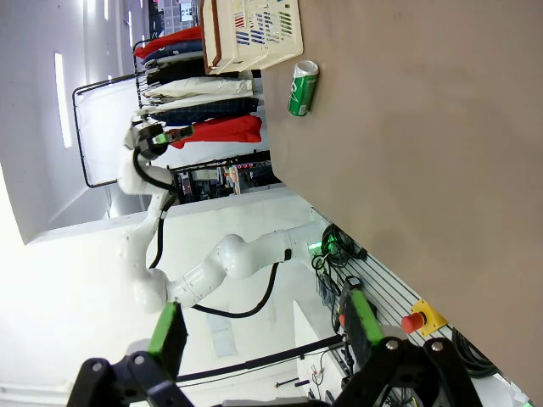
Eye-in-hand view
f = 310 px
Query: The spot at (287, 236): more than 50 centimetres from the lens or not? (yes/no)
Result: Yes.
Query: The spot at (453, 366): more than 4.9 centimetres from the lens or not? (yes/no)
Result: Yes.
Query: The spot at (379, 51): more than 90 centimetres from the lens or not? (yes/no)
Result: No.
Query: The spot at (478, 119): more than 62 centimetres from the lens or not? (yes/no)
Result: No.
